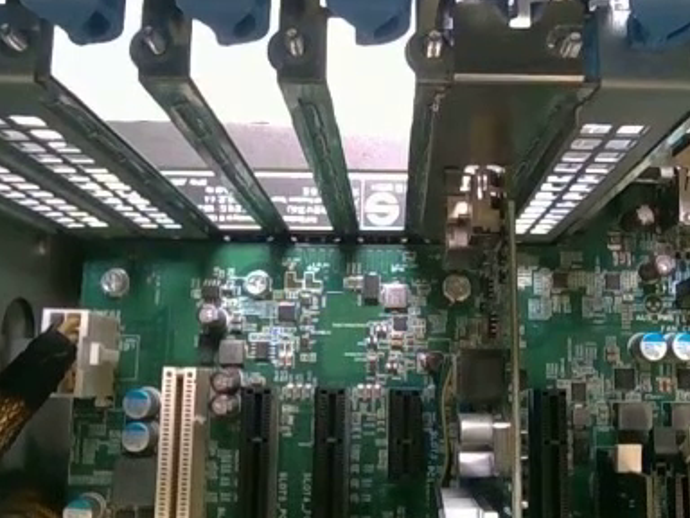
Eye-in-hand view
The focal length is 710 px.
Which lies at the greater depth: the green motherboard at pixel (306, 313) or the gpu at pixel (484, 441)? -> green motherboard
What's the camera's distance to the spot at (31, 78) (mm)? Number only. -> 109
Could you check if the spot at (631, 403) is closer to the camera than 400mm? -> Yes.
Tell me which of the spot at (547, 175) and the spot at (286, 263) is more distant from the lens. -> spot at (286, 263)
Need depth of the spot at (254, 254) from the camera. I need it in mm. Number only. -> 214
